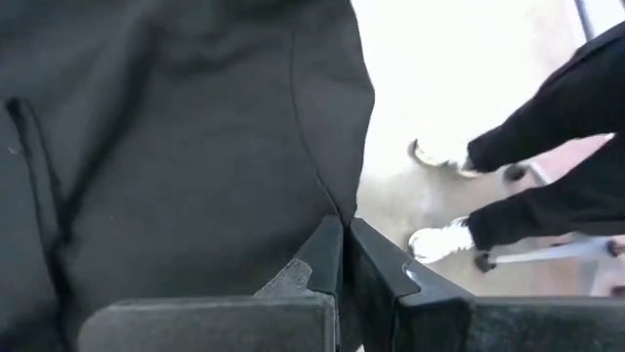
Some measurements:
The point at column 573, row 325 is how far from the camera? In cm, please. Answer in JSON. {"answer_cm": 3.5}
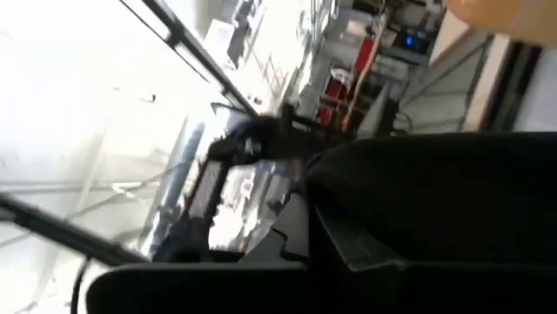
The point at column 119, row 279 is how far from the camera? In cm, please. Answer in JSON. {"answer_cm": 3.4}
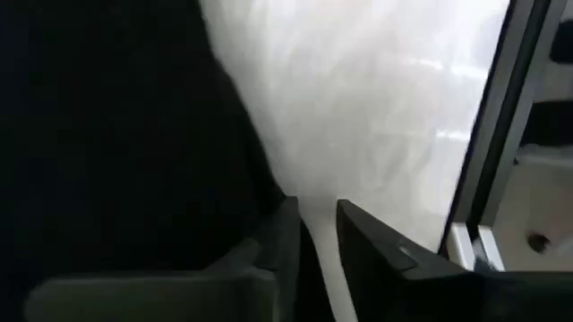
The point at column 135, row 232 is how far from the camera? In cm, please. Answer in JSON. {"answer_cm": 11.4}
